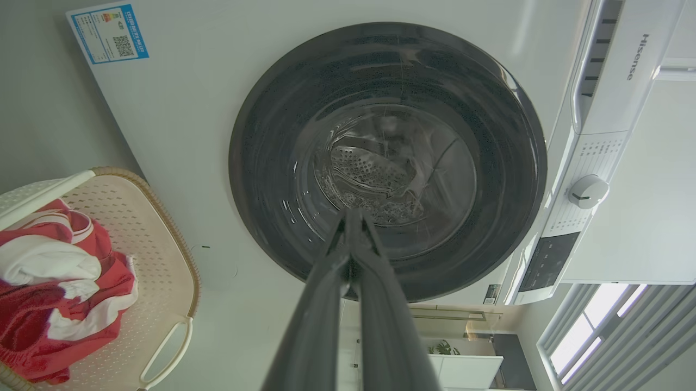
Q: More than 0.8 meters between the camera and the surface at [192, 197]? Format: JSON
A: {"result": false}
Q: What's the depth to the surface at [235, 256]? I need it in meters. Format: JSON
A: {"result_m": 0.569}
Q: checking depth order, the surface at [263, 152] or the surface at [418, 55] nearer the camera? Format: JSON
A: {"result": "surface at [418, 55]"}
Q: Could you work out the distance between the surface at [418, 55] and the surface at [192, 197]? I need it in meters. Format: JSON
A: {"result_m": 0.451}
Q: Find the distance between the surface at [642, 109] and the camera. I need it in meters. Format: JSON
A: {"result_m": 0.392}
